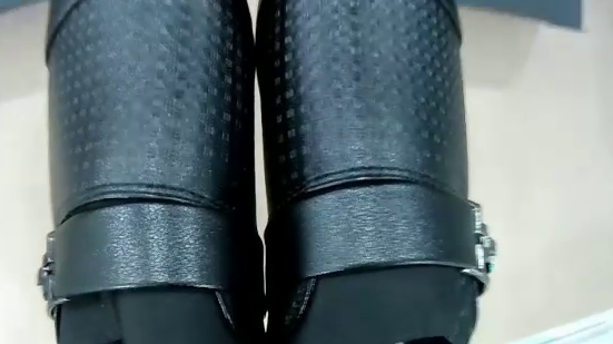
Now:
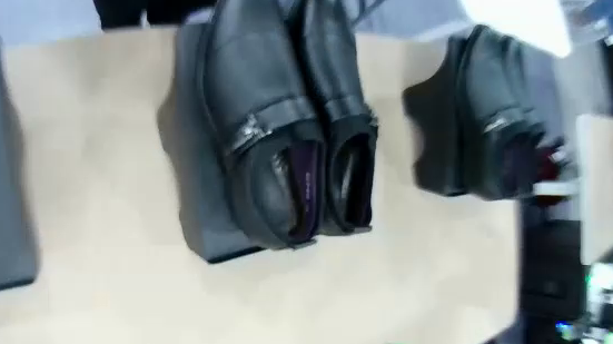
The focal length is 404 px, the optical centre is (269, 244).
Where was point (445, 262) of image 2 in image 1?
out of view
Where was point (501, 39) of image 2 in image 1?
out of view
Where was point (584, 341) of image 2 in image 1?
out of view
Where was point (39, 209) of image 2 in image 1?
out of view
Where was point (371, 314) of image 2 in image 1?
[574, 190]
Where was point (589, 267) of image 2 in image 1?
out of view
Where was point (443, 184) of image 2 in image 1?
out of view
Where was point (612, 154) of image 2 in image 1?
out of view
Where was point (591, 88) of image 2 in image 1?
out of view
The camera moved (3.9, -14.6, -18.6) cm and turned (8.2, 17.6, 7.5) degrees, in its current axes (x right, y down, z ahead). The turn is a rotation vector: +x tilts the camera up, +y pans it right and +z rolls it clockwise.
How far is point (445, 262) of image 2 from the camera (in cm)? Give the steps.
Match in image 1: out of view, so can't triangulate
Estimated depth ≈ 68.4 cm
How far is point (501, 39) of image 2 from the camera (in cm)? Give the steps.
Match in image 1: out of view, so can't triangulate
Estimated depth ≈ 51.2 cm
